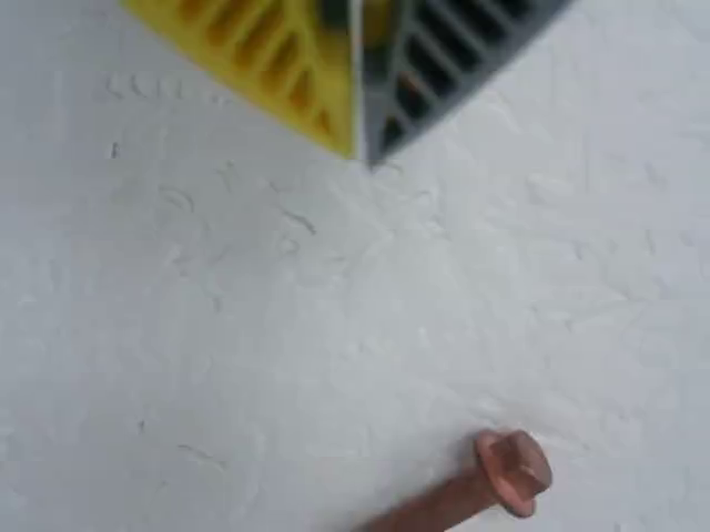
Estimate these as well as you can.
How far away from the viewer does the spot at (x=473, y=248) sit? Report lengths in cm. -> roughly 18.1 cm
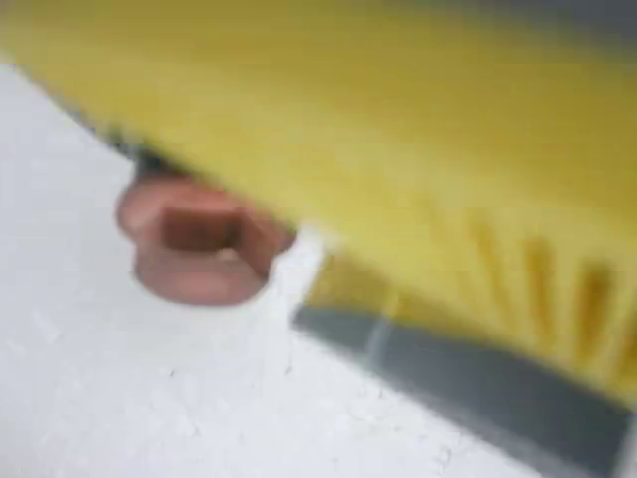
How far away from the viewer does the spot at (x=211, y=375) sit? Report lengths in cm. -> roughly 21.5 cm
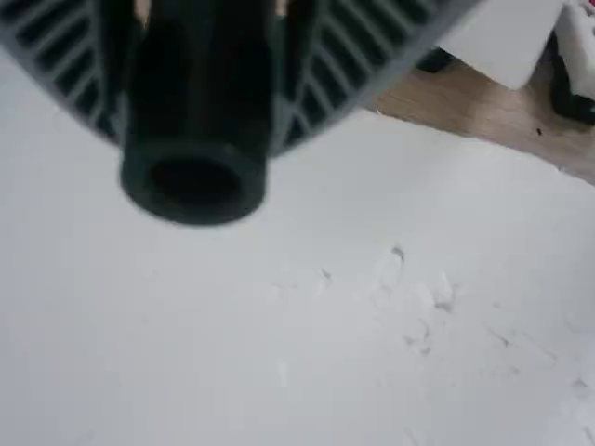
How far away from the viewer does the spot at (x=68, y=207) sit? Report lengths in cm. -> roughly 23.3 cm
